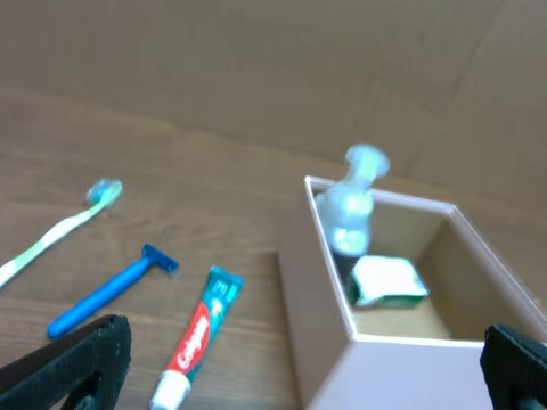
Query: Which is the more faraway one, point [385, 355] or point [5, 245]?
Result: Probably point [5, 245].
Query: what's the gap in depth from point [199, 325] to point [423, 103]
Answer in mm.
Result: My estimate is 304 mm.
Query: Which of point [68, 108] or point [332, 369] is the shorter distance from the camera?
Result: Point [332, 369], it seems.
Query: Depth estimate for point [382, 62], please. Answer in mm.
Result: Somewhere near 562 mm.
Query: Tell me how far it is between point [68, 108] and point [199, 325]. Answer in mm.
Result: That's roughly 408 mm.
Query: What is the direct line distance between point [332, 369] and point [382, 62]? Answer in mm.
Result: It comes to 479 mm.
